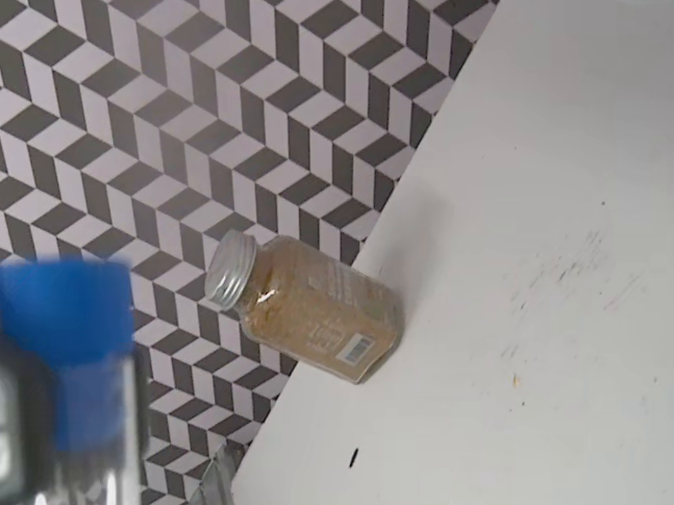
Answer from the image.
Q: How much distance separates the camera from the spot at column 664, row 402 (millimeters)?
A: Roughly 270mm.
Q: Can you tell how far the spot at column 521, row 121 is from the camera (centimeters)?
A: Its depth is about 42cm.
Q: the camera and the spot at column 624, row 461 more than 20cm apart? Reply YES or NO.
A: YES
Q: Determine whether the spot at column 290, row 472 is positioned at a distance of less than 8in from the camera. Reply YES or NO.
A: NO
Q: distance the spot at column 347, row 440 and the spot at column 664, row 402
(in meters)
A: approx 0.19m
